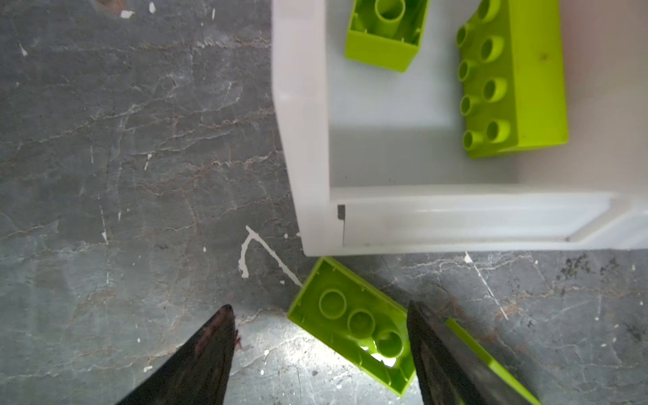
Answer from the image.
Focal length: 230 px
How far away from the viewer does pixel [159, 375] sit? Roughly is fine.
Answer:
6 cm
Between pixel [57, 254] and pixel [503, 30], what's closest to the camera?
Answer:
pixel [503, 30]
Compute the depth of pixel [303, 387] in camera coordinates. Roughly is fine.
Answer:
12 cm
